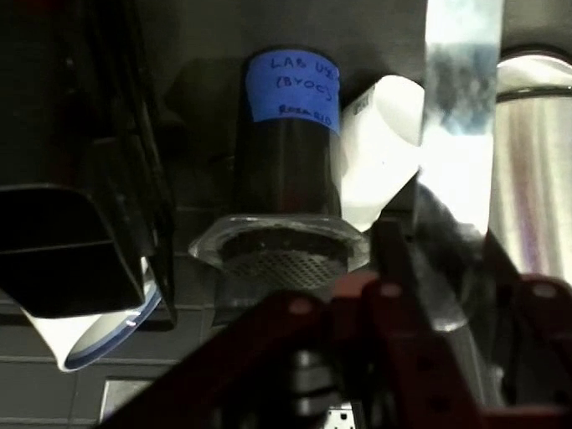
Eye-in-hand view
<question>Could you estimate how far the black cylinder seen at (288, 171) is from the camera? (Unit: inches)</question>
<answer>12.8 inches</answer>
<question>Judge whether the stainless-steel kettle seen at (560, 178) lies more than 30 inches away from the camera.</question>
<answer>No</answer>
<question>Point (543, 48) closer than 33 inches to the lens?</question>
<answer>Yes</answer>
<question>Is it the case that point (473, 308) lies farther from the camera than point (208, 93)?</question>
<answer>No</answer>
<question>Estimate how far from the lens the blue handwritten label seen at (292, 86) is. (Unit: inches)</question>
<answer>13.7 inches</answer>
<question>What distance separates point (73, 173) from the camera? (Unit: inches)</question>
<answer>7.8 inches</answer>
